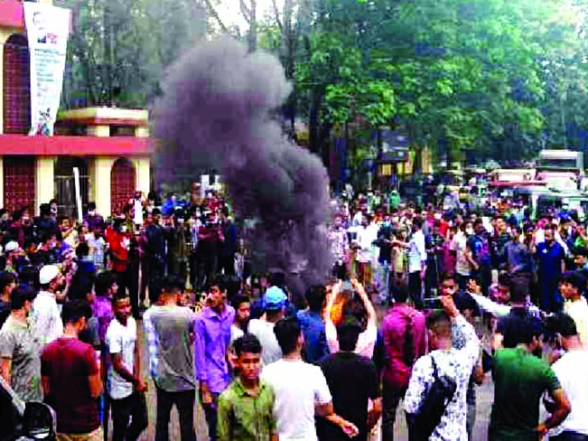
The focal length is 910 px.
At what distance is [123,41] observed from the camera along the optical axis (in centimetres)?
2976

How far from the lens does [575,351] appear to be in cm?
567

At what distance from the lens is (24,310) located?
19.7 ft

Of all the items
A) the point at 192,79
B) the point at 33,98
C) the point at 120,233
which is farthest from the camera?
the point at 33,98

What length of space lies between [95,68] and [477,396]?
2464 centimetres

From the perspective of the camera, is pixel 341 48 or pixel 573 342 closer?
pixel 573 342

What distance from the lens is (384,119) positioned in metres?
24.7

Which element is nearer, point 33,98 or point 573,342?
point 573,342

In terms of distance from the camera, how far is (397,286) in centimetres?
666

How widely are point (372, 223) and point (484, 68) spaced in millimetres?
14277

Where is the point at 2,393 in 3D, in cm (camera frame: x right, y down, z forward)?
(-135, 80, 418)

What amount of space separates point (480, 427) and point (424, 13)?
19.1 meters

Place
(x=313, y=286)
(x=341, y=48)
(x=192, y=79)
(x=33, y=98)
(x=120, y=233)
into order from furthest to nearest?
(x=341, y=48), (x=33, y=98), (x=192, y=79), (x=120, y=233), (x=313, y=286)

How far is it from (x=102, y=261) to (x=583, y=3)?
3931cm

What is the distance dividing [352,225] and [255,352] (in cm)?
1211

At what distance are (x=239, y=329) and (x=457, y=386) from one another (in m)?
2.12

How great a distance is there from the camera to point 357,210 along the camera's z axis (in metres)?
18.3

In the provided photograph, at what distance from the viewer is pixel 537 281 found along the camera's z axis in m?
13.6

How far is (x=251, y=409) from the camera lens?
15.2 ft

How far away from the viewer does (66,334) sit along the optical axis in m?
5.67

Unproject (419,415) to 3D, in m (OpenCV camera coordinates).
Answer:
(0.71, 1.10, 5.16)

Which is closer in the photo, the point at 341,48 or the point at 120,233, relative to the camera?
the point at 120,233

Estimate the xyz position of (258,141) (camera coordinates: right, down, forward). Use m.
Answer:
(-0.57, -1.28, 14.64)
